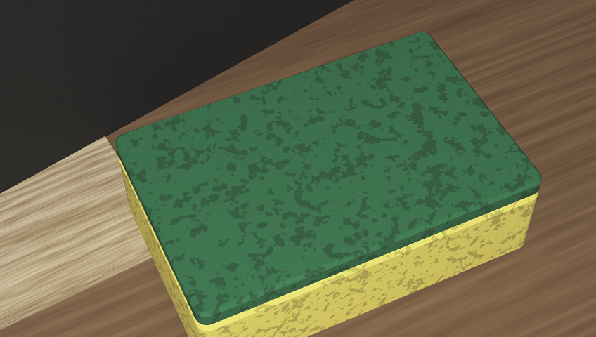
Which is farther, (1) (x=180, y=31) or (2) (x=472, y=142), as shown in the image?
(1) (x=180, y=31)

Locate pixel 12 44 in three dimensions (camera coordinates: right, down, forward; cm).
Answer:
(-8.1, -3.5, 29.4)

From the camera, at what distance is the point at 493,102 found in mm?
354

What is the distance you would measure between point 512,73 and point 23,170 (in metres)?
0.169

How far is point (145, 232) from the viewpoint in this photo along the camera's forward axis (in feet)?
0.996

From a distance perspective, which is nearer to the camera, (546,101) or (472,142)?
(472,142)

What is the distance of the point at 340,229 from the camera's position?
279mm

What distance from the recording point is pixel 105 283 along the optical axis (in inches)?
12.15

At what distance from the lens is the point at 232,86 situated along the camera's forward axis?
1.178 ft

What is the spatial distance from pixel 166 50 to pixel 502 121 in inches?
4.48

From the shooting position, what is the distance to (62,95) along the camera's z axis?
1.049 feet

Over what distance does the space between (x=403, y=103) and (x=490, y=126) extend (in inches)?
1.04

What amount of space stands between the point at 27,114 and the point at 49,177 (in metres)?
0.027

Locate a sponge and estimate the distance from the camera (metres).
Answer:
(326,192), 0.286 metres

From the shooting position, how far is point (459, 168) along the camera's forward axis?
29.2cm

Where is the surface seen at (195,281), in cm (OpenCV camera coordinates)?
(-2.7, 2.9, 26.8)

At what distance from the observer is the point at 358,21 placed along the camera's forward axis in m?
0.379

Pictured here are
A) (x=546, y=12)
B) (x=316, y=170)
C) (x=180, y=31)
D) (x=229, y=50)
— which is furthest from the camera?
(x=546, y=12)
